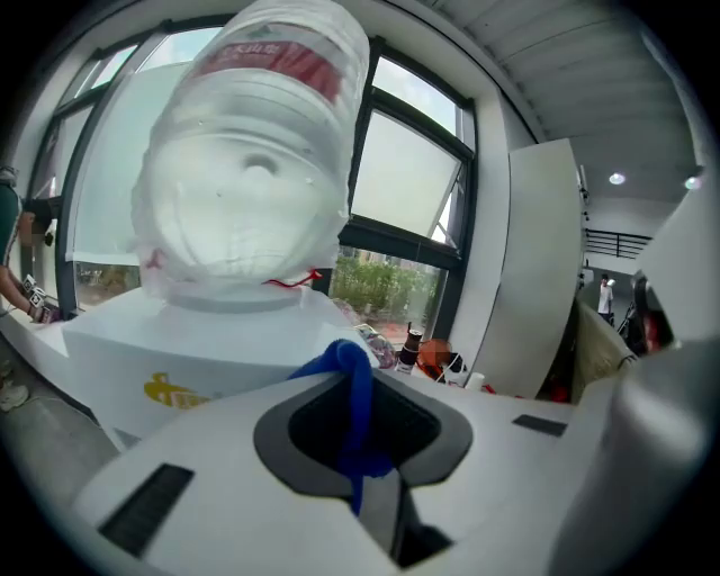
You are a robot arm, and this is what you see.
Q: How far is pixel (447,217) beyond pixel (286,317) as seen from the camera (millimetres)? Number only.
A: 991
Q: Pixel (467,325) and pixel (371,397): distance (millimetres)? Number only.
A: 1178
Q: I need the actual distance from pixel (410,164) to pixel (461,344), not the on-screen one. (in millimetres) Number only.
A: 1228
Q: Tell which is farther away: pixel (371,397) or pixel (461,344).
A: pixel (461,344)
Q: Camera-to-pixel (467,325) range (millimetres)? Number only.
A: 1008
Q: Between pixel (447,217) and pixel (286,317), how far is it (millimetres)? Number only.
A: 1360
Q: For pixel (250,199) and pixel (410,164), whose distance to the camera is larger?
A: pixel (410,164)
